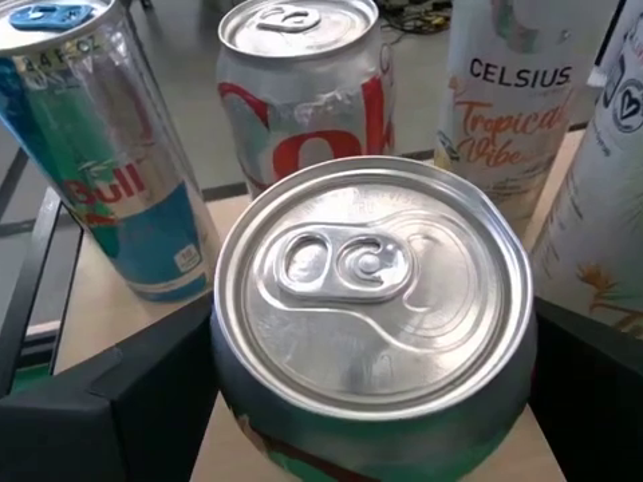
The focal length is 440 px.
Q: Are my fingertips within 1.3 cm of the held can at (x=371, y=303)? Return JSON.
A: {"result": false}
